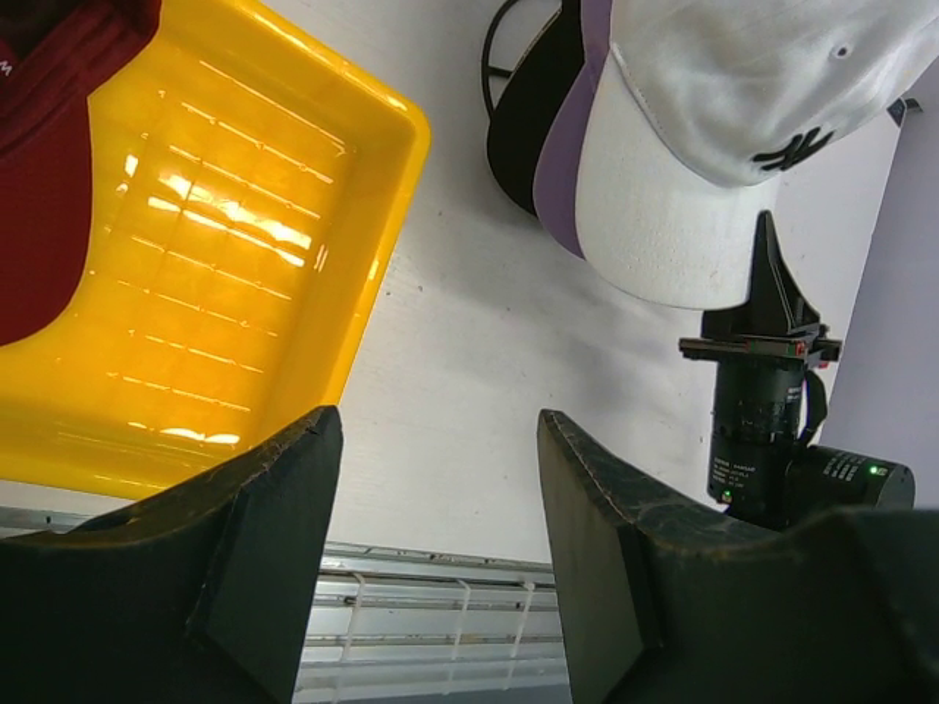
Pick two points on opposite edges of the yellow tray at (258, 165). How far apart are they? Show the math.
Physical size ≈ 15.1 cm
Edge pixels: (92, 227), (364, 325)
Apparent size = √((364 − 92)² + (325 − 227)²) = 289 px
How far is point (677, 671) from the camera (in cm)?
6.1
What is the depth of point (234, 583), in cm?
8.1
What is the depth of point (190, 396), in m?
0.337
